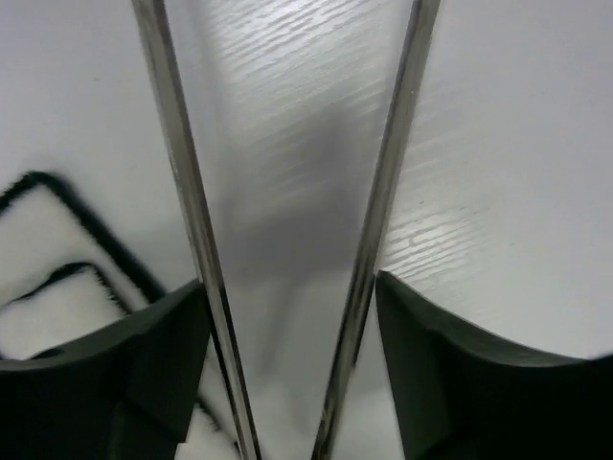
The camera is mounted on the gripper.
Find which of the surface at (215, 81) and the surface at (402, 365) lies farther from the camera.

The surface at (215, 81)

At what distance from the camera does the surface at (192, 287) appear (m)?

0.126 meters

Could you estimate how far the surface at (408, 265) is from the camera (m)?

0.165 meters

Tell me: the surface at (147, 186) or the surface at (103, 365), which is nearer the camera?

The surface at (103, 365)

